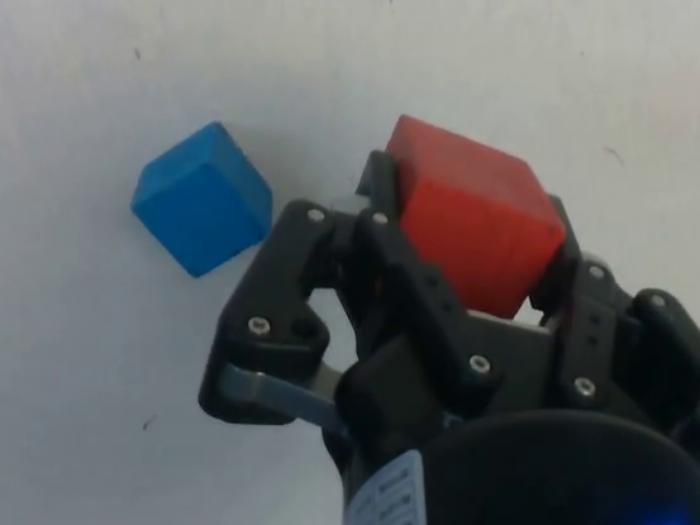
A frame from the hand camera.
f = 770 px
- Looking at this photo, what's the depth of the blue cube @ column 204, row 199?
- Its depth is about 37.3cm.
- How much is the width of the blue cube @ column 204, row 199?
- About 6.4cm.
